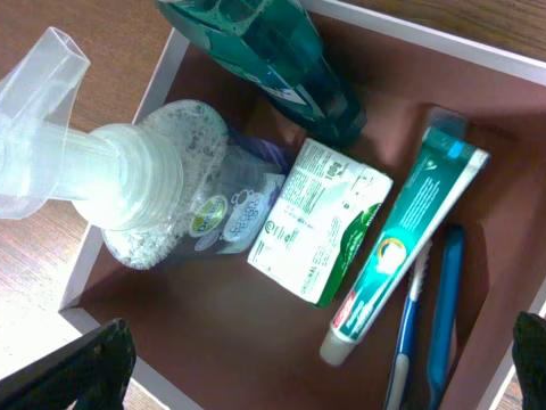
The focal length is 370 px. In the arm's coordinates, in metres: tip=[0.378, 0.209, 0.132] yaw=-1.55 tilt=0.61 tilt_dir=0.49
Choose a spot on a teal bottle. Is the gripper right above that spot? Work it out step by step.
Teal bottle: at (256, 34)
Going straight down, the gripper lands at: (373, 288)
Offset right in the picture ≈ -0.020 m
Offset up in the picture ≈ 0.090 m
Picture right, in the arm's axes = (cos(yaw), sin(yaw)) = (cos(-1.55), sin(-1.55)) = (0.021, -1.000)
Picture up, in the arm's axes = (-sin(yaw), cos(yaw)) = (1.000, 0.021)
Move = offset right × picture right + offset up × picture up = -0.020 × (0.021, -1.000) + 0.090 × (1.000, 0.021) = (0.090, 0.022) m
Goal = tip + move = (0.378, 0.209) + (0.090, 0.022) = (0.468, 0.231) m
Length of the move = √(0.090² + 0.022²) = 0.093 m
Lined up (within 0.02 m)? 0.093 ≥ 0.02, so no
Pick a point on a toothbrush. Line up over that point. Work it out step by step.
Toothbrush: at (405, 342)
Going straight down, the gripper lands at: (373, 288)
Offset right in the picture ≈ 0.016 m
Offset up in the picture ≈ -0.031 m
Picture right, in the arm's axes = (cos(yaw), sin(yaw)) = (cos(-1.55), sin(-1.55)) = (0.021, -1.000)
Picture up, in the arm's axes = (-sin(yaw), cos(yaw)) = (1.000, 0.021)
Move = offset right × picture right + offset up × picture up = 0.016 × (0.021, -1.000) + (-0.031) × (1.000, 0.021) = (-0.031, -0.017) m
Goal = tip + move = (0.378, 0.209) + (-0.031, -0.017) = (0.347, 0.192) m
Length of the move = √((-0.031)² + (-0.017)²) = 0.035 m
Lined up to begin with (within 0.02 m)? 0.035 ≥ 0.02, so no
